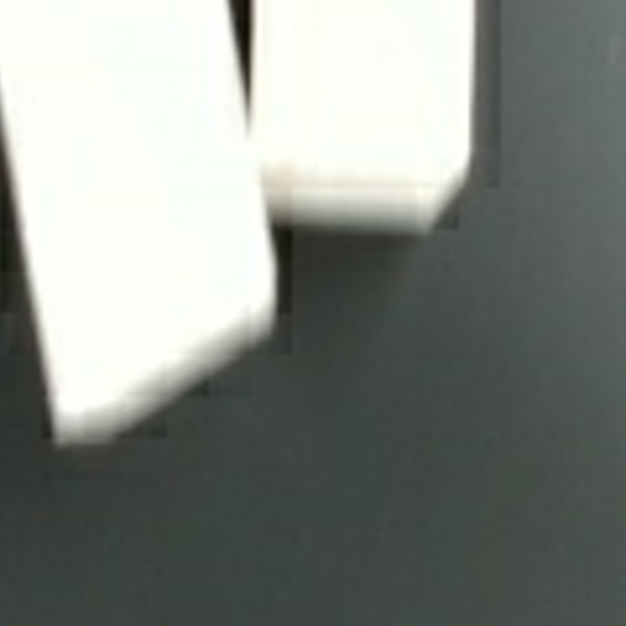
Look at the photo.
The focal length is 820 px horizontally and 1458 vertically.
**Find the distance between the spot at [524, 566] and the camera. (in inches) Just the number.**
6

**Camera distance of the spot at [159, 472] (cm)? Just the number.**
14

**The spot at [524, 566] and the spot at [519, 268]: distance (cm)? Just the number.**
3

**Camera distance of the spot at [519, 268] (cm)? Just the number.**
14

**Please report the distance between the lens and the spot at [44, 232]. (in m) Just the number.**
0.11

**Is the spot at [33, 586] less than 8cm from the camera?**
no

